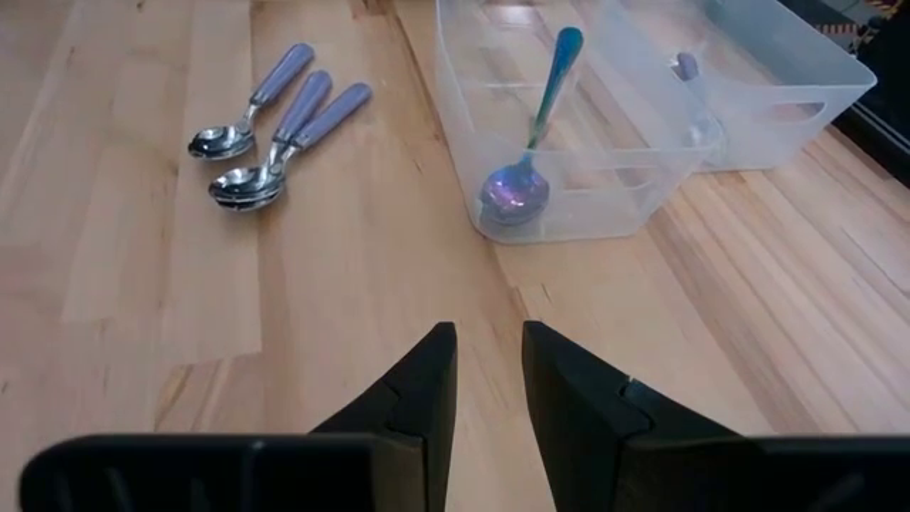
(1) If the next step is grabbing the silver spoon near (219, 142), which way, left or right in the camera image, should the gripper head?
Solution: left
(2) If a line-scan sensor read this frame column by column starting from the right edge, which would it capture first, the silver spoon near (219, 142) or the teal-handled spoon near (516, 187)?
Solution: the teal-handled spoon
